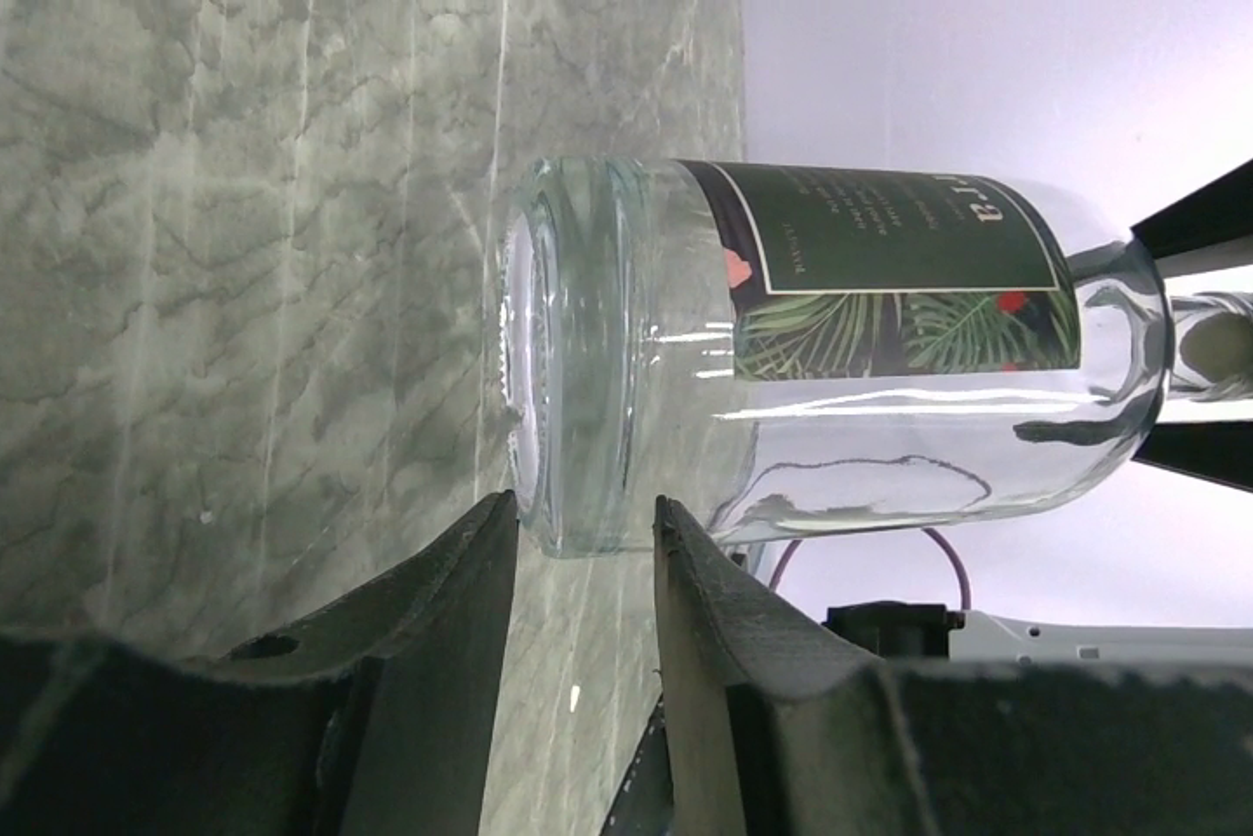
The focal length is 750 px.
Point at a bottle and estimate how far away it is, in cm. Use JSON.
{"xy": [829, 349], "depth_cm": 15.0}
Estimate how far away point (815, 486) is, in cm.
16.4
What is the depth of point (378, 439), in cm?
16.9
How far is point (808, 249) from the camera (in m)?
0.153
